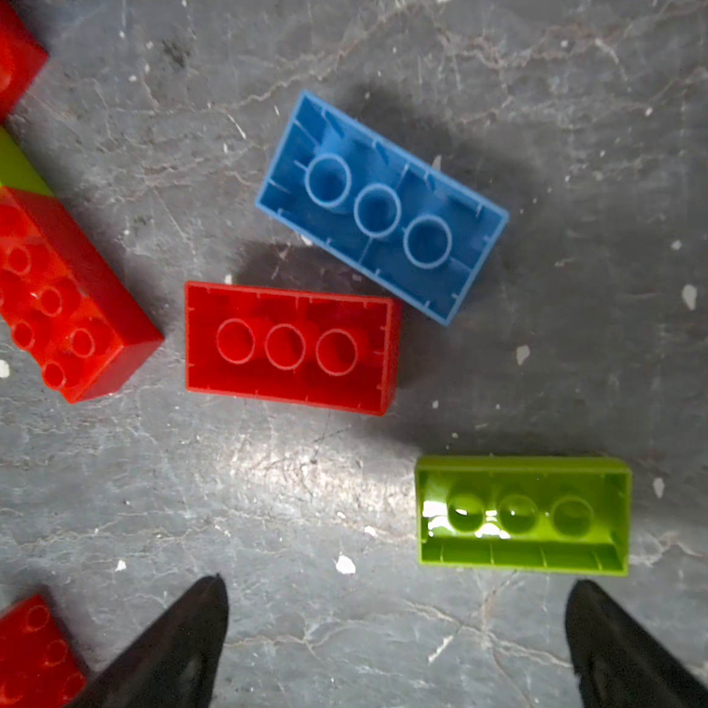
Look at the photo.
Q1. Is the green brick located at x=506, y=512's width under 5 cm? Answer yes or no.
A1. yes

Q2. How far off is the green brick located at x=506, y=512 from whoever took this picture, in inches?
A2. 5 in

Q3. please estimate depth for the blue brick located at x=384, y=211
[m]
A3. 0.12 m

